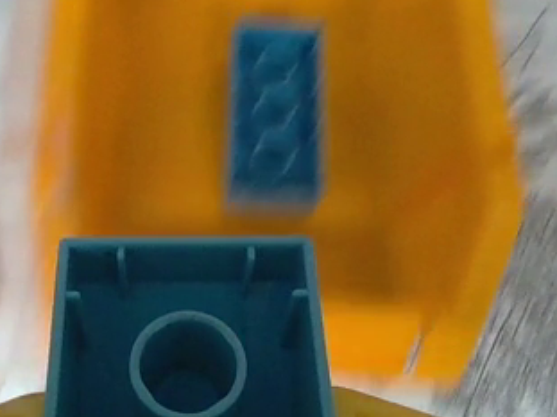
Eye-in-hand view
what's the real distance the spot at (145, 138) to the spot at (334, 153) 6.8 cm
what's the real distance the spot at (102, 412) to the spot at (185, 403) 1.2 cm
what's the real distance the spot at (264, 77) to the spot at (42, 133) 9.6 cm
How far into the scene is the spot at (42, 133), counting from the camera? 17.0 cm
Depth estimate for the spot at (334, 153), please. 25.8 cm
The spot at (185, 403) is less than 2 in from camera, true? No
